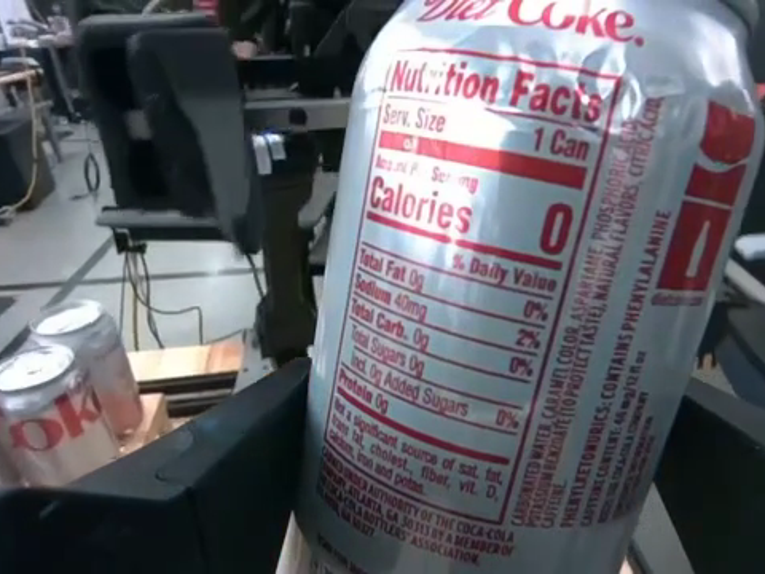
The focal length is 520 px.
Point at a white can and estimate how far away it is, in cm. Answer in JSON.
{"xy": [74, 326], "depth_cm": 42.7}
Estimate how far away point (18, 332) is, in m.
2.405
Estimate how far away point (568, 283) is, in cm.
6.6
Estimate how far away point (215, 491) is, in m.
0.064
